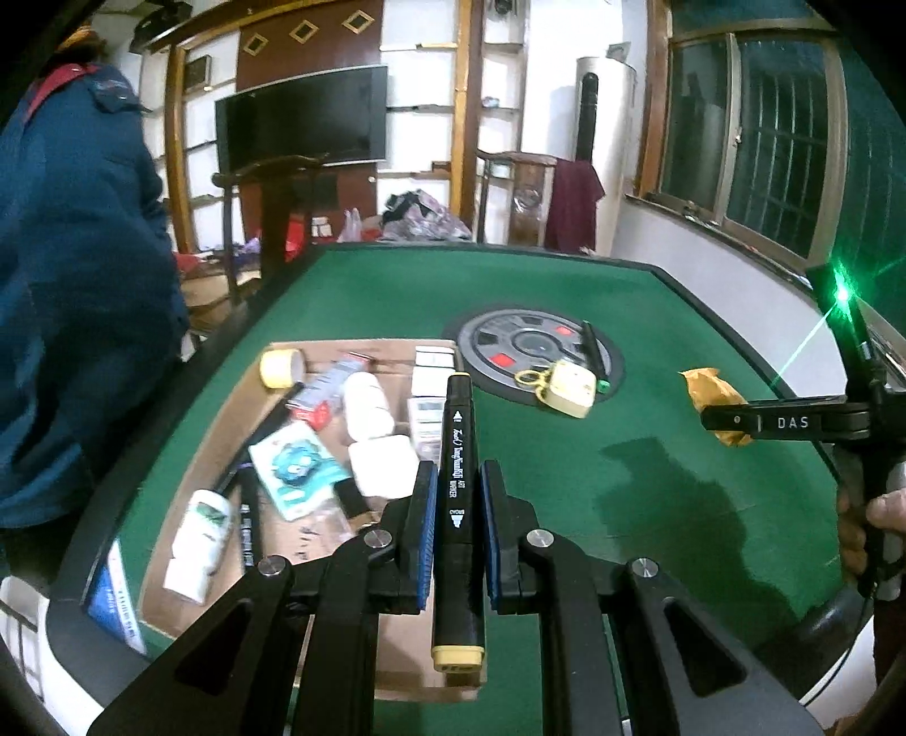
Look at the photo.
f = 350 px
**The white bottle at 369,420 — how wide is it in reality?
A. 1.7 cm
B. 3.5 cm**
B

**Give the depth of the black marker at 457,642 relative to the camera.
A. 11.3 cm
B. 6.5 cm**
B

